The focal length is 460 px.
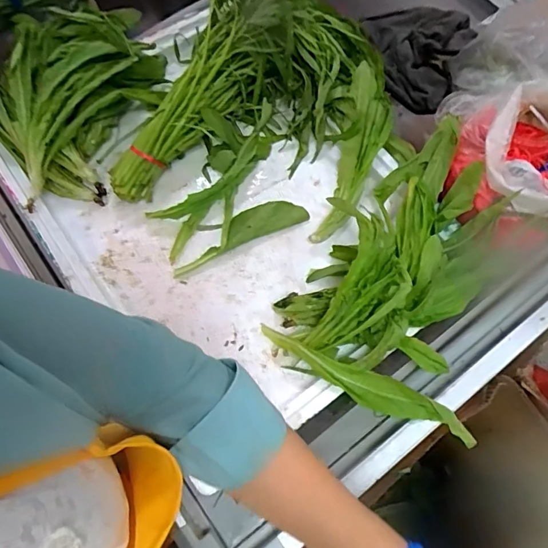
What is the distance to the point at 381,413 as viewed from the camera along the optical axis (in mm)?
524

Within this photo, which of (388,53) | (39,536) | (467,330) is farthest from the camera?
(388,53)

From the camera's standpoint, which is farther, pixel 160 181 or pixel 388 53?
pixel 388 53

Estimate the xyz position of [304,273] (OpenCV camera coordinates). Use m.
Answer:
(0.040, -0.001, 0.607)

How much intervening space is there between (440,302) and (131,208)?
0.42m

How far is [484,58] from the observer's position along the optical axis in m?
0.67

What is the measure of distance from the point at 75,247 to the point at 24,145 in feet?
0.50

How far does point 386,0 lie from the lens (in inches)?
40.89

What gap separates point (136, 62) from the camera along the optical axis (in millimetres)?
679

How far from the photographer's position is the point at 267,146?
0.68 meters

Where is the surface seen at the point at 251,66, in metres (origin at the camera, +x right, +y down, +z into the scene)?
(-0.031, -0.297, 0.657)

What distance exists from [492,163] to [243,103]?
0.34 metres

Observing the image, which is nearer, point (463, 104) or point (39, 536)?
point (39, 536)

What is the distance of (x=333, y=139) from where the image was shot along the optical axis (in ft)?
2.19

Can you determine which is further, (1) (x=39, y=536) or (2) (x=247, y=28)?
(2) (x=247, y=28)

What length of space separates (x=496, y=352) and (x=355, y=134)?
0.34 metres

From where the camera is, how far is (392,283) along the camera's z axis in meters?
0.53

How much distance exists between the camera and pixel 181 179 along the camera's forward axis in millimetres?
656

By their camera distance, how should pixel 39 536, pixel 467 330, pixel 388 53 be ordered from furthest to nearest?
1. pixel 388 53
2. pixel 467 330
3. pixel 39 536

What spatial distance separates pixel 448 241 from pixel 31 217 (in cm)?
54.0

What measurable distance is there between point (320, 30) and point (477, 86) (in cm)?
24.4

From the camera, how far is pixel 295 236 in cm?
62.6

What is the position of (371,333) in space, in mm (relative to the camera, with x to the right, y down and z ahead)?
(113, 69, 534)
